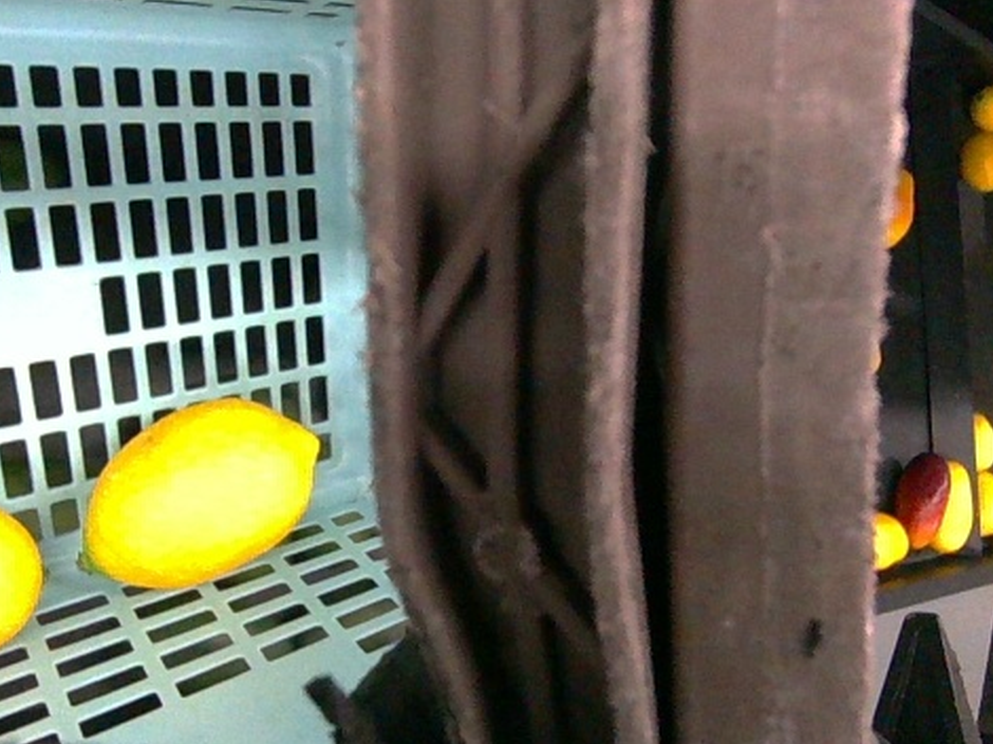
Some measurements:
- In a list sorted by increasing x-coordinate, would an object exactly at the image centre come after or before the lemon?
= after
- To blur out the part of the basket near <81, 161> for privacy, which half of the image should I blur, left or right?
= left
- Is it true that the lemon is anywhere but the left half of the image?
= no
